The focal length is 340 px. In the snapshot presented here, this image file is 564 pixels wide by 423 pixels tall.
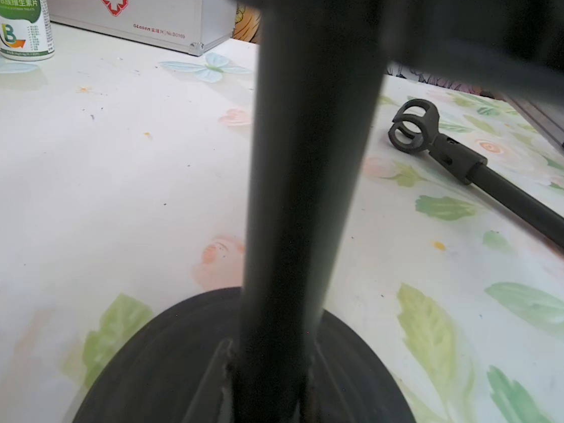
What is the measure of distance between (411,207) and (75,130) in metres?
0.26

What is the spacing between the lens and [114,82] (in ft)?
1.10

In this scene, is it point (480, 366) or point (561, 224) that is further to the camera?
point (561, 224)

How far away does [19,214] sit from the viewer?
0.18m

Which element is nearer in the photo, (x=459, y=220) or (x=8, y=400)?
(x=8, y=400)

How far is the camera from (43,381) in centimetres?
12.7

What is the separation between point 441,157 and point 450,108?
19.6cm

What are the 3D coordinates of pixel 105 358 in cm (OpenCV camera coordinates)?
(-6.9, 5.2, 13.7)

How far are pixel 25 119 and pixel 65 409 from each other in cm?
22.7

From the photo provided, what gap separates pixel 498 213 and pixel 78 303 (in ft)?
0.92

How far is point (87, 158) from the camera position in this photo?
0.757ft

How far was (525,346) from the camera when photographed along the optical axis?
178 millimetres

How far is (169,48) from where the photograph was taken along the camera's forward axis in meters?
0.44

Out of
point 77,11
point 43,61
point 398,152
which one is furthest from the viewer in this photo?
point 77,11

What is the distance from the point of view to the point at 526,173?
0.33 metres

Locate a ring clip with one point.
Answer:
(504, 190)

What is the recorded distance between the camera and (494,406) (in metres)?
0.15

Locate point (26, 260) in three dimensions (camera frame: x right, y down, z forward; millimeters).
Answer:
(-123, 21, 163)
